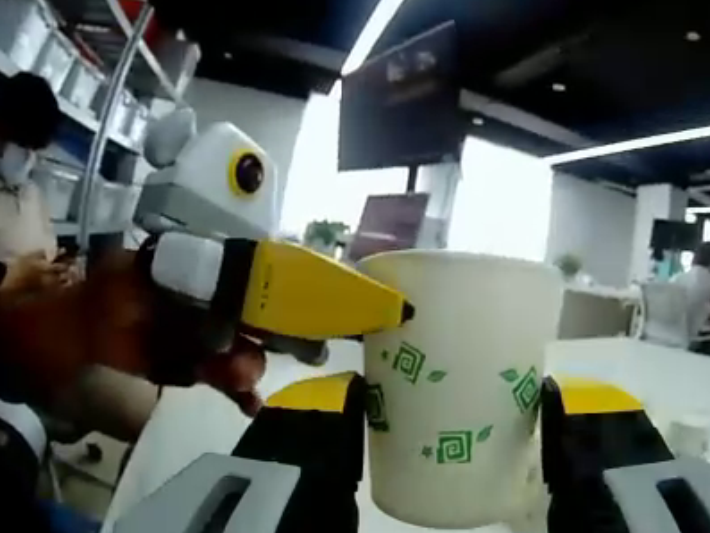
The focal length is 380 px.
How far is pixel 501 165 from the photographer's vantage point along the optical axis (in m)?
5.262

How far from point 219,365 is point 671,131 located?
5.033 m

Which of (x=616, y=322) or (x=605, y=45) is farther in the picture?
(x=616, y=322)

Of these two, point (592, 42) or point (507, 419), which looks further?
point (592, 42)

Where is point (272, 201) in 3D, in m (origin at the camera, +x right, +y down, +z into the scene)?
(-0.052, -0.039, 0.230)

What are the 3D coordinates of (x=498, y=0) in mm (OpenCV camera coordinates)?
(1021, -2066, 2262)

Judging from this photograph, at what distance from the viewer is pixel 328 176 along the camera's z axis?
479.7cm

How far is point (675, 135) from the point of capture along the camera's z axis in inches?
118.26

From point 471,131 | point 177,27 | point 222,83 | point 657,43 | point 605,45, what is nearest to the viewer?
point 657,43

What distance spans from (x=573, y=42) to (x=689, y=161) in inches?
131.01

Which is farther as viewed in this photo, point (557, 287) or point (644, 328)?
point (644, 328)

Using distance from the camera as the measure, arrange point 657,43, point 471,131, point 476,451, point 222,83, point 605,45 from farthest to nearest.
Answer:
1. point 471,131
2. point 222,83
3. point 605,45
4. point 657,43
5. point 476,451

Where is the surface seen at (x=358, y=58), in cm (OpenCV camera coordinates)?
(-4.4, -191.5, 316.0)

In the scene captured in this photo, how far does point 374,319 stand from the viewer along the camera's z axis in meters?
0.102

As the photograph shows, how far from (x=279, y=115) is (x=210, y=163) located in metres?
4.947

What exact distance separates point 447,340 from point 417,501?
54mm

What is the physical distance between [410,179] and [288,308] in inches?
40.75

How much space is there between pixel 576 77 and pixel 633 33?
3.503 feet

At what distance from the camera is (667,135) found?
10.148 feet

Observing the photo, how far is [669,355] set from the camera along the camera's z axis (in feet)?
2.531

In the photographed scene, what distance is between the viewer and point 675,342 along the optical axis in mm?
1778

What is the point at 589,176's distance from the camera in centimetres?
518.8

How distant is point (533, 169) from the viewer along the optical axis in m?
5.334
